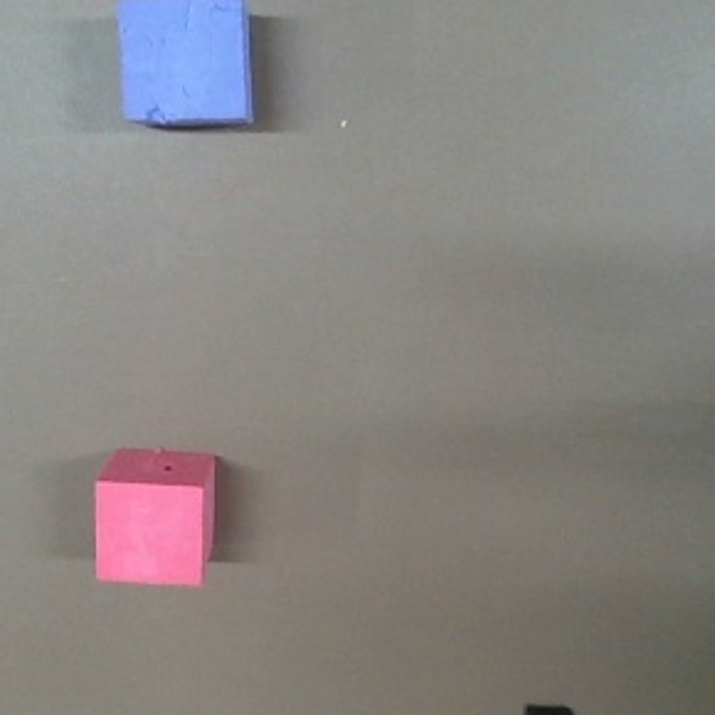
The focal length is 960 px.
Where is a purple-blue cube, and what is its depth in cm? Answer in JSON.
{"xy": [181, 43], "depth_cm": 46.7}
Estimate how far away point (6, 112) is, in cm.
53.2
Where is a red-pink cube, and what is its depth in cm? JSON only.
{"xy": [154, 491], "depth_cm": 52.4}
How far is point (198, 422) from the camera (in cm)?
57.4
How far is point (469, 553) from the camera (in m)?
0.592
